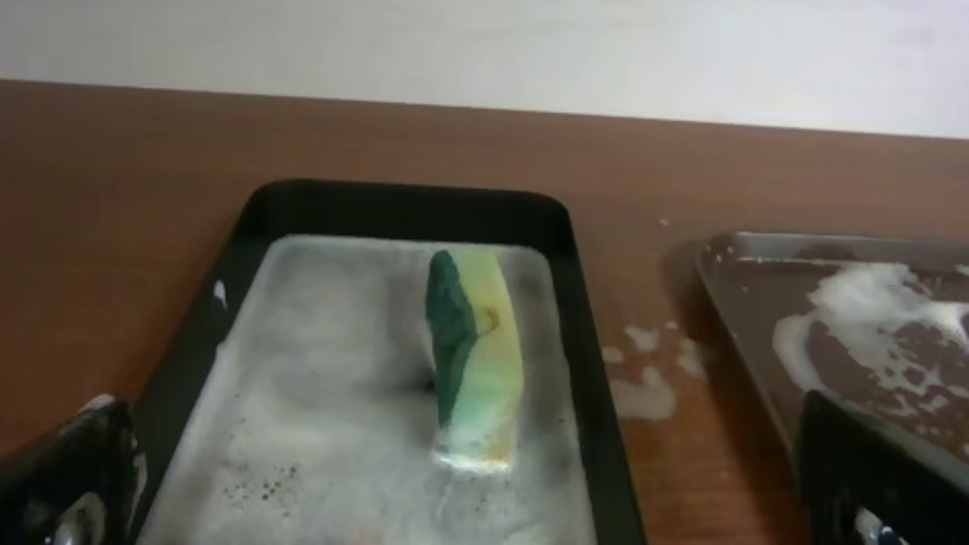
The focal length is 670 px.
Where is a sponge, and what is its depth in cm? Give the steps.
Pixel: (468, 304)
Edges: (467, 248), (484, 470)
Span in pixels = sqrt((484 - 467)^2 + (470 - 248)^2) = 223 px
True span: about 10.5 cm
Distance from the camera = focal length * true span / span in pixels = 670 * 10.5 / 223 = 31.5 cm
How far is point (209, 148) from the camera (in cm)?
52.8
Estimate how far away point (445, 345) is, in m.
0.299
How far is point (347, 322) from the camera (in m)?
0.354
